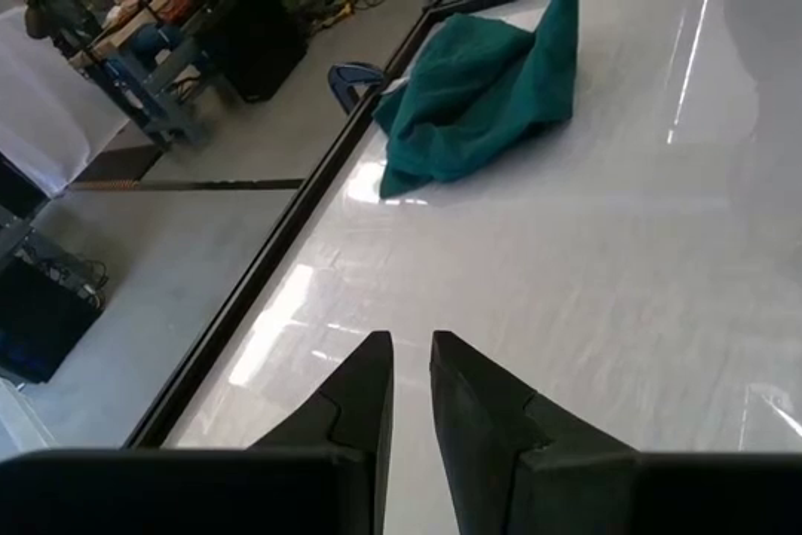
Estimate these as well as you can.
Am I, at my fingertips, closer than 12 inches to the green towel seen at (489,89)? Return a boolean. false
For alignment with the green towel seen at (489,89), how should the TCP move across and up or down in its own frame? 4.0 inches to the right / 2.5 inches up
